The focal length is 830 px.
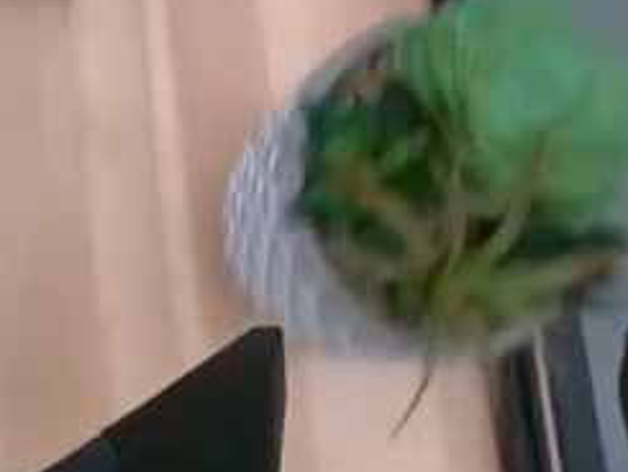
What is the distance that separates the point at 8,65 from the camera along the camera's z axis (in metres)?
0.377

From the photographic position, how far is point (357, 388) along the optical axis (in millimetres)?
403

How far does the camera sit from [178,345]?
1.246 ft

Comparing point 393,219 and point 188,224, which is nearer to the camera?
point 393,219

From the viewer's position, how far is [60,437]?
357 mm

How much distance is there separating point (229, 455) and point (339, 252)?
200mm

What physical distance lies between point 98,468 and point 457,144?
214 millimetres

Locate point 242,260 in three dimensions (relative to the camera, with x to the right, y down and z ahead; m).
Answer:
(-0.029, 0.010, 0.350)

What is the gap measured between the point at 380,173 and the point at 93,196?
157 millimetres

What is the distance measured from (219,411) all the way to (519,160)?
0.205 meters

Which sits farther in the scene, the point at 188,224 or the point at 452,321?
the point at 188,224

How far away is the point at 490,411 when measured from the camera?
0.426 meters

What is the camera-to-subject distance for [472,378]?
425mm

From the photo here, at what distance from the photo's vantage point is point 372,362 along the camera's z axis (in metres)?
0.408

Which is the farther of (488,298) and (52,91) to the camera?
(52,91)

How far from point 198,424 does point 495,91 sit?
0.704 feet

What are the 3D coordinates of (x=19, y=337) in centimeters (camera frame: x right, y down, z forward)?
(-12.4, 4.3, 35.8)

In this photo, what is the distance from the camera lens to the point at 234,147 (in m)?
0.405

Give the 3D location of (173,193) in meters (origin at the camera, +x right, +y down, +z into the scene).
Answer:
(-0.065, -0.020, 0.391)

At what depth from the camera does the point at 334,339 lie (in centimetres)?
34.9
